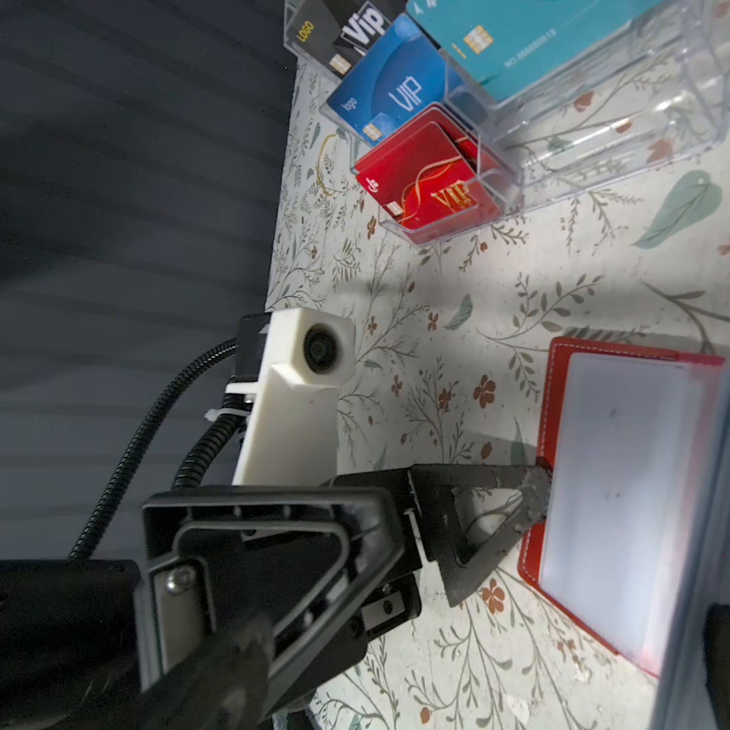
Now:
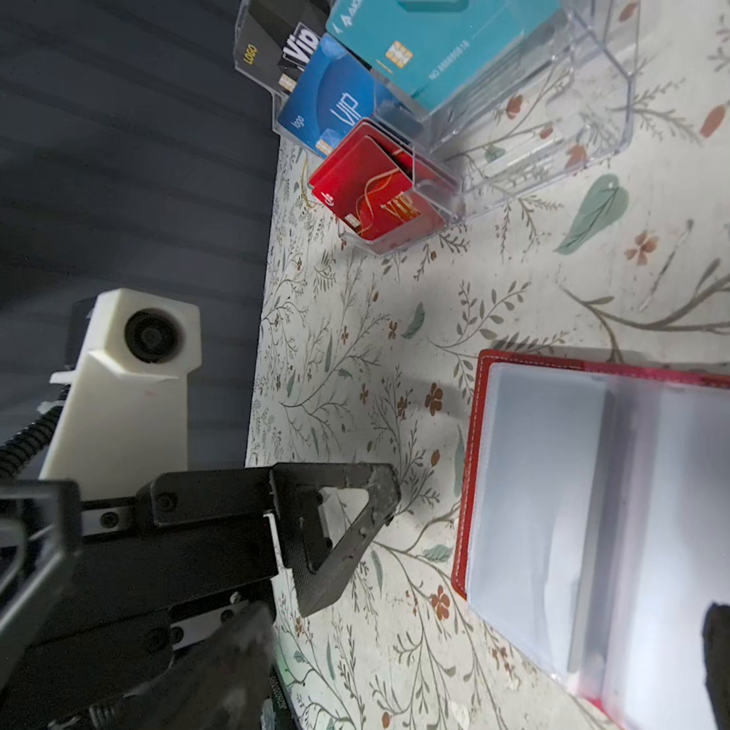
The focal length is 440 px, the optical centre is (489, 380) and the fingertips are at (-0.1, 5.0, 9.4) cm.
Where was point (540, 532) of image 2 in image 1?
[620, 522]
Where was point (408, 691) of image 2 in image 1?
[453, 685]
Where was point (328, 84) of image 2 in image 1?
[392, 66]
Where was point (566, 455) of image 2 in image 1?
[652, 445]
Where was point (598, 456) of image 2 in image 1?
[691, 447]
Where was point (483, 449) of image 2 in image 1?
[560, 439]
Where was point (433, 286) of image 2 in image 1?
[483, 278]
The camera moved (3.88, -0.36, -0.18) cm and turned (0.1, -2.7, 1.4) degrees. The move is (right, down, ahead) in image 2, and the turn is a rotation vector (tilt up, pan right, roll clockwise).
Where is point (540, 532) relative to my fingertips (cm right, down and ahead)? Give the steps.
Same point in image 1: (620, 522)
Lens distortion: small
Without the rotation = (620, 522) rotated by (-0.1, 2.7, -1.4) degrees = (647, 522)
Shift in x = 647 - 540 = 107 px
Pixels from centre = 647 - 489 = 158 px
Depth = (focal length * move right - pixels from centre * move ahead) / shift = (440 * 3.88 - 158 * (-0.18)) / 107 = (1707.2 - (-28.44)) / 107 = 1735.64 / 107 = 16.2 cm
Right of the camera ≈ 1.9 cm
Down from the camera ≈ 5.3 cm
Offset = (right, down, depth) - fingertips = (1.9, 5.3, 16.2) - (-0.1, 5.0, 9.4) = (2.0, 0.3, 6.8) cm
Between the fingers? no
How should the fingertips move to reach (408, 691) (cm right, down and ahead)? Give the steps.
Same point in image 1: (453, 685)
Lens distortion: small
Without the rotation = (453, 685) rotated by (-0.1, 2.7, -1.4) degrees = (481, 686)
Shift in x = 481 - 408 = 73 px
Pixels from centre = 481 - 489 = -8 px
Depth = (focal length * move right - pixels from centre * move ahead) / shift = (440 * 3.88 - (-8) * (-0.18)) / 73 = (1707.2 - 1.44) / 73 = 1705.76 / 73 = 23.4 cm
Right of the camera ≈ -4.3 cm
Down from the camera ≈ 15.6 cm
Offset = (right, down, depth) - fingertips = (-4.3, 15.6, 23.4) - (-0.1, 5.0, 9.4) = (-4.2, 10.6, 14.0) cm
Between the fingers? no
